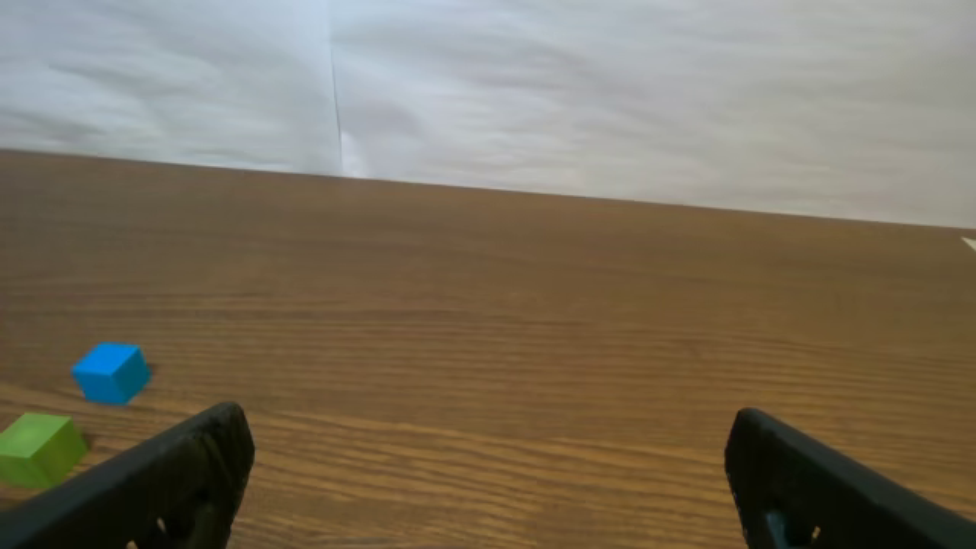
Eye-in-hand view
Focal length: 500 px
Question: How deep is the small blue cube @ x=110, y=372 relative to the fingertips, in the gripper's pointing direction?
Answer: 16.4 centimetres

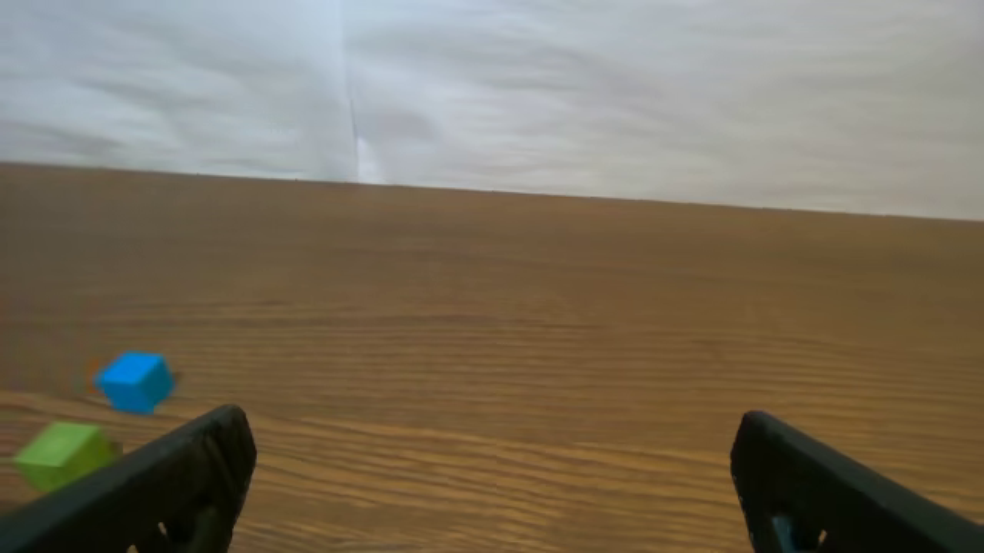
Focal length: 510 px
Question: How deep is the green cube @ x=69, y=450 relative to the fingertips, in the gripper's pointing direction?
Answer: 11.2 centimetres

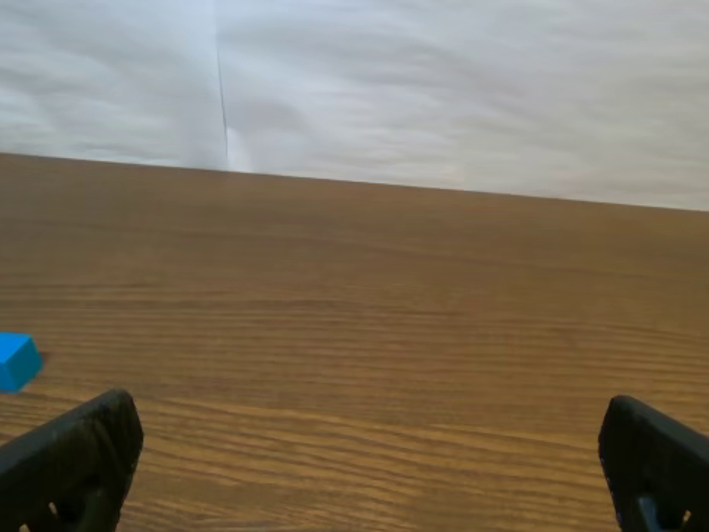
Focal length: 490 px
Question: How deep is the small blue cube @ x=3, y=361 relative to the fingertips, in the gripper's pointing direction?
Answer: 16.4 centimetres

